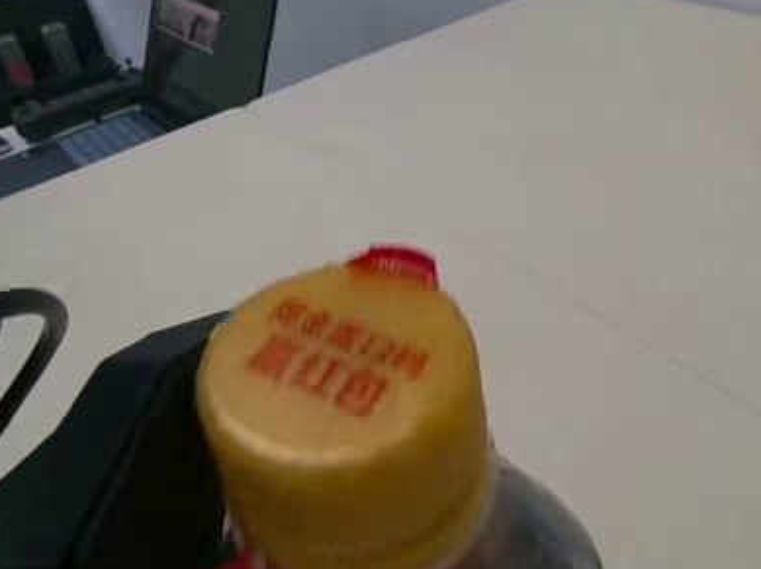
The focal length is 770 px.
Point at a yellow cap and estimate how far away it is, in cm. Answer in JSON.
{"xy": [337, 386], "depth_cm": 7.4}
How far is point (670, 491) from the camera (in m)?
0.286
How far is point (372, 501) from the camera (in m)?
0.069
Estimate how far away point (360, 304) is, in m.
0.082
